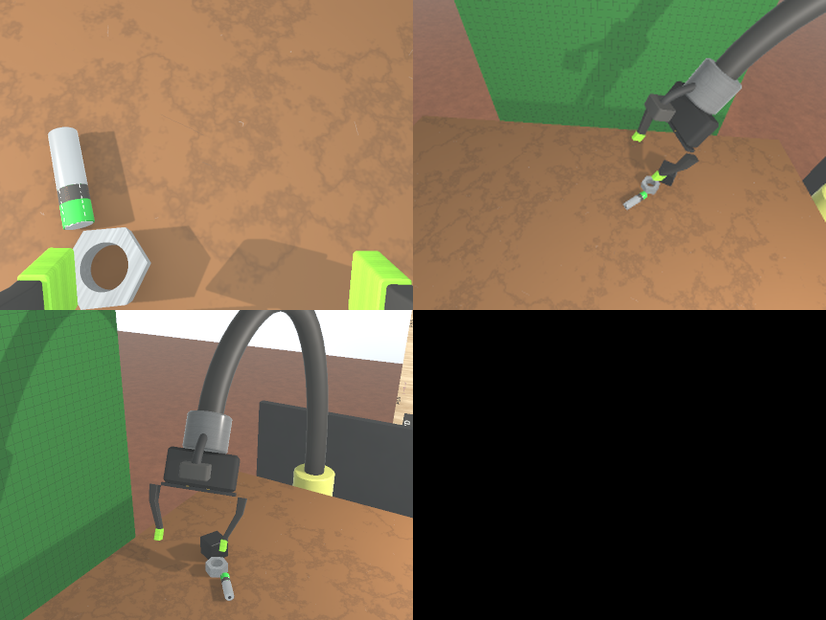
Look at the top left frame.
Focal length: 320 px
- Can you tell me the distance from the gripper's fingers to the nut?
A: 0.063m B: 0.101m
- A
- How far does the arm still need to advance before the fingertips are even with the battery?
A: 0.043m B: 0.017m C: 0.027m
- A
- Horizontally speaking, is the battery right of the tool tip?
A: No B: Yes
- A
